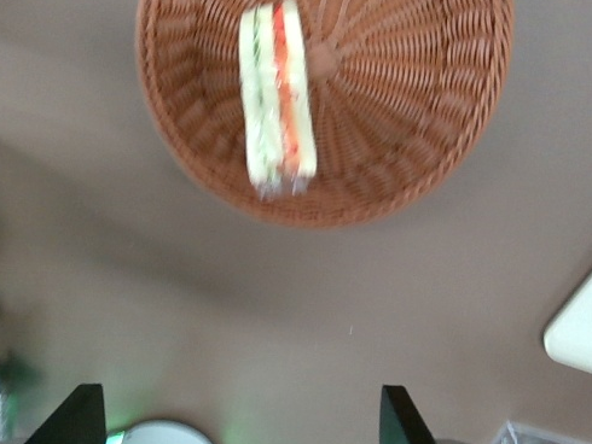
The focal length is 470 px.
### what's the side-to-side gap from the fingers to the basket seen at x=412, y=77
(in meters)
0.13 m right.

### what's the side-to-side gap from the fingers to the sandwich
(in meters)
0.01 m right.

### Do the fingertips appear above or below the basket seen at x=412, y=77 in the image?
Below.

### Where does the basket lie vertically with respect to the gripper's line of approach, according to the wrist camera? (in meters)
0.15 m up.

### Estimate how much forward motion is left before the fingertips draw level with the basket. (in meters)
~0.28 m.

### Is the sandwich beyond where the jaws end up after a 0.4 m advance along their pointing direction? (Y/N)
N.

